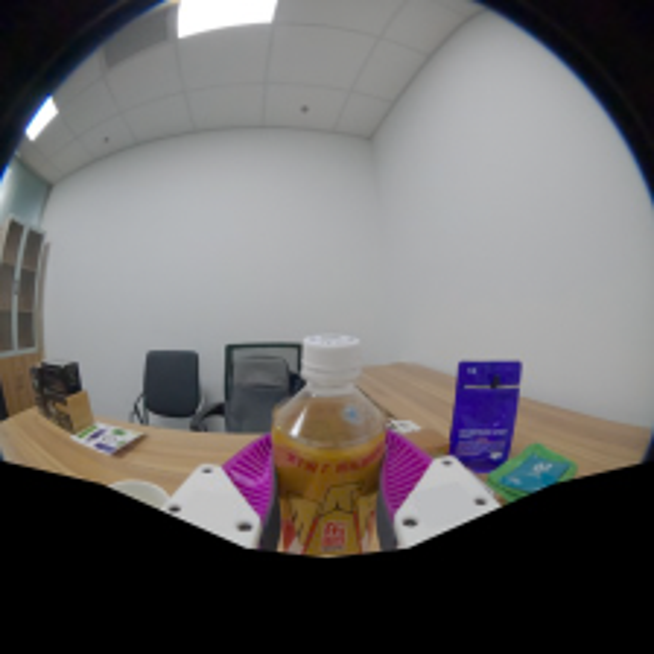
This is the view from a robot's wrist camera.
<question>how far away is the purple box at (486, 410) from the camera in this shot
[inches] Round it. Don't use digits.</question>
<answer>Fourteen inches</answer>
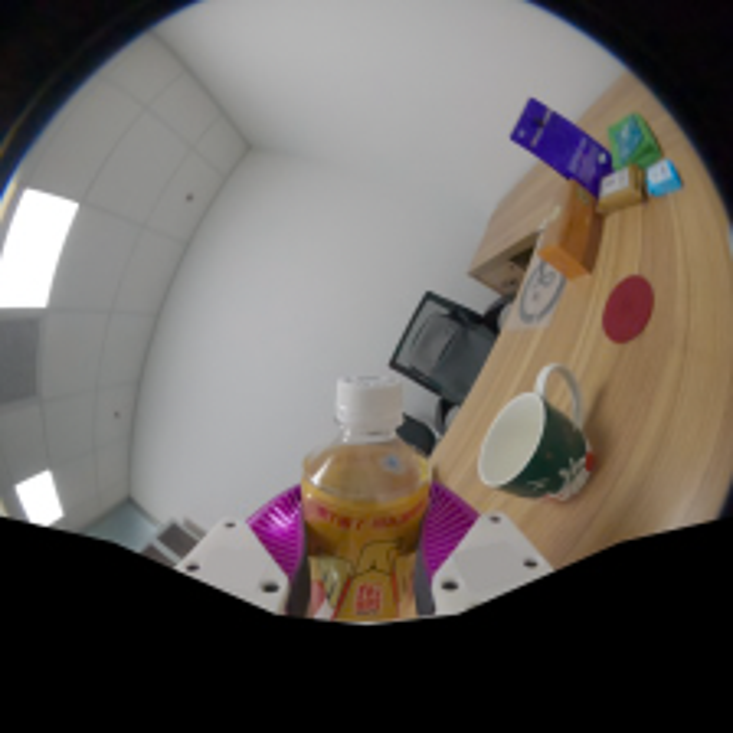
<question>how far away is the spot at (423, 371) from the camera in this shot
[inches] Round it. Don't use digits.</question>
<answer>Forty-nine inches</answer>
